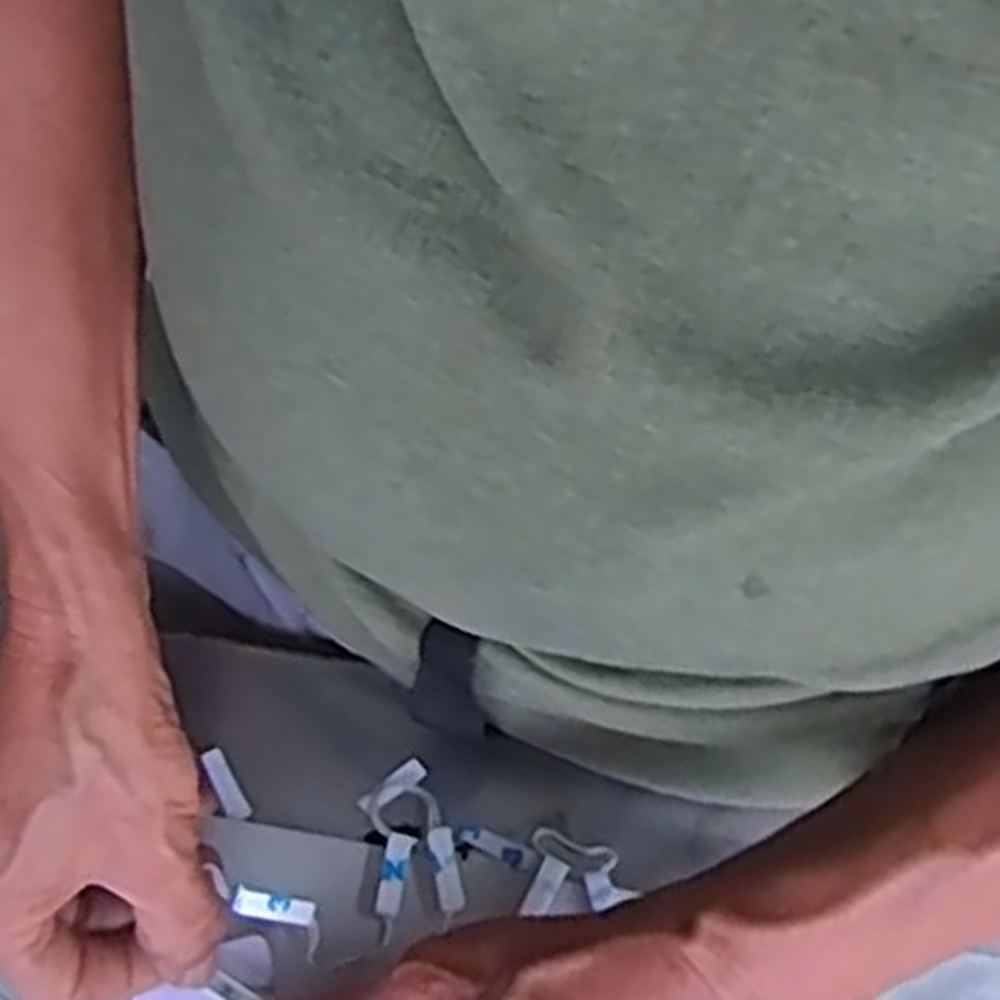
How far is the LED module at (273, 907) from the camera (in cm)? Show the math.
Opposite edges: (231, 899), (315, 919)
Actual span ≈ 2.7 cm
Apparent span = √((315 − 231)² + (919 − 899)²) = 86 px
Focal length ≈ 1300 px
Distance from the camera = focal length × actual span / apparent span = 1300 × 2.7 / 86 = 40.8 cm
